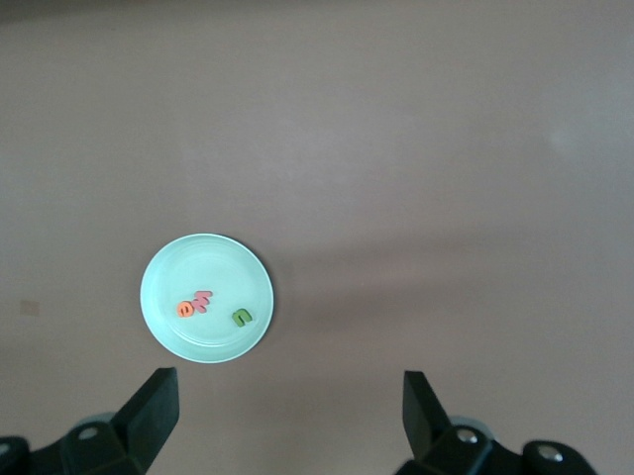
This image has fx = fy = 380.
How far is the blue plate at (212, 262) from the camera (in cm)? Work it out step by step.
Real span ≈ 19.8 cm
Edges: (141, 298), (272, 298)
Span in pixels = 272 - 141 = 131 px
Distance from the camera = focal length × real span / span in pixels = 380 × 19.8 / 131 = 57.4 cm
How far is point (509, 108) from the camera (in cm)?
55.0
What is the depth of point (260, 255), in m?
0.583
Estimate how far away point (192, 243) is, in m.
0.573
